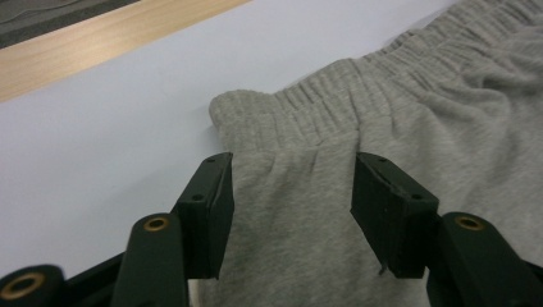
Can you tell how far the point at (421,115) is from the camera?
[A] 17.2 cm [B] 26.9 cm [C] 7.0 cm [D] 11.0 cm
A
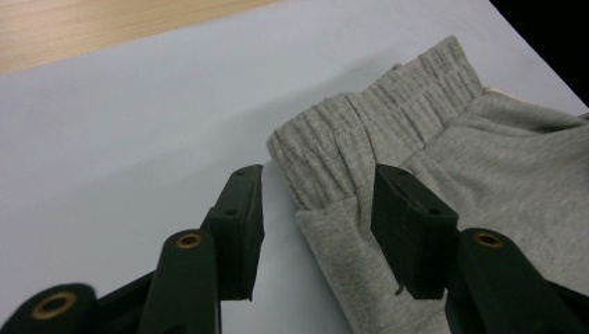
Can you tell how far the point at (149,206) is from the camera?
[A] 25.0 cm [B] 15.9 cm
B
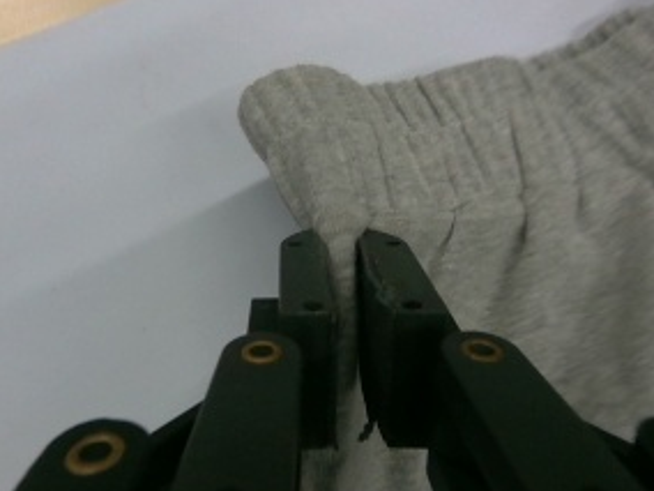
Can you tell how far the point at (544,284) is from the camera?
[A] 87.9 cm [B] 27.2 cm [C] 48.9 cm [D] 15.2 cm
D
